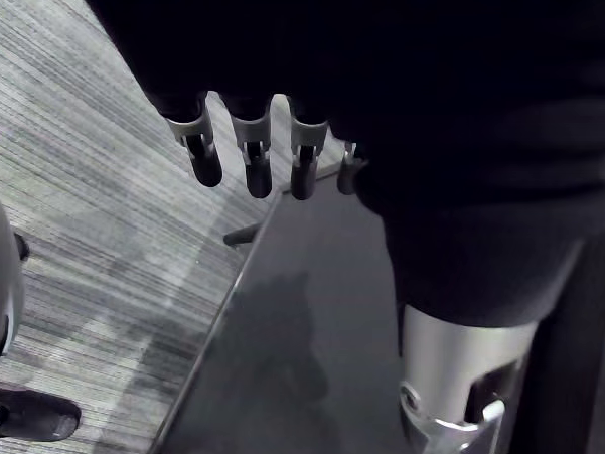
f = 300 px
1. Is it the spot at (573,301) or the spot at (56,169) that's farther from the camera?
spot at (56,169)
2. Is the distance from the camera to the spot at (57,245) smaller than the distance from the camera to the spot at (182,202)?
yes
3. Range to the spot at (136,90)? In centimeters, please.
61.1
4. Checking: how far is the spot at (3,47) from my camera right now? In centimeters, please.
50.6
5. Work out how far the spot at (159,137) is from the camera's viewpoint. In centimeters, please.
62.8
